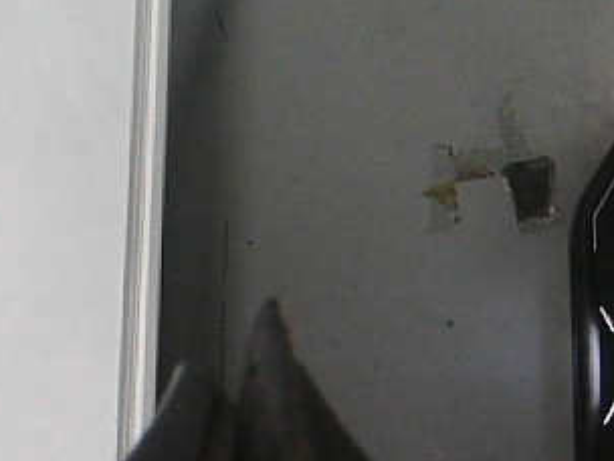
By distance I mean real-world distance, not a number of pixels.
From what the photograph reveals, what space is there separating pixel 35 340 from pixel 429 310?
0.72 m

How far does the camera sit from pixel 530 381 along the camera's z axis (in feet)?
3.35

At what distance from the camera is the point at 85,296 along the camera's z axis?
1.280 feet

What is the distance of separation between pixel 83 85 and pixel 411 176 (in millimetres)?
714

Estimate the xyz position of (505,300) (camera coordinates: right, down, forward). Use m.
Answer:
(0.204, 0.072, 1.040)

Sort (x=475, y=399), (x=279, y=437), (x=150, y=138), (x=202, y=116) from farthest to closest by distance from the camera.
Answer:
(x=202, y=116) > (x=475, y=399) > (x=150, y=138) > (x=279, y=437)

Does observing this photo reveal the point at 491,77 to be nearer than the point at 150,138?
No

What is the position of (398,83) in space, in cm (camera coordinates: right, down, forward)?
(10.2, -16.3, 110.7)

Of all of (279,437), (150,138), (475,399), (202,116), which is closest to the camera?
(279,437)

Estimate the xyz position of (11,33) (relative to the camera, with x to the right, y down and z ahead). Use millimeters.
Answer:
(-117, -78, 385)

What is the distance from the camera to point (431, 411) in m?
1.04

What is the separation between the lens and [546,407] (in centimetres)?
101.4

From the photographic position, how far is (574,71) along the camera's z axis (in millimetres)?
1060

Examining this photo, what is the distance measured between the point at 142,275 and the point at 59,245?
0.129 feet

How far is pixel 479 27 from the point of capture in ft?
3.59

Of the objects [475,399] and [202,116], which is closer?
[475,399]

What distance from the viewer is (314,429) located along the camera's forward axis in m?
0.10

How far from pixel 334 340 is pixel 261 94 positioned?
0.975ft

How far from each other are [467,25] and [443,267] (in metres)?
0.27

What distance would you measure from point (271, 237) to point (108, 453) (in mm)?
730

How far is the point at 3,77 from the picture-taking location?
0.38m

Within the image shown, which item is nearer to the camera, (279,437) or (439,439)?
(279,437)

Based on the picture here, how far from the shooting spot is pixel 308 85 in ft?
3.72
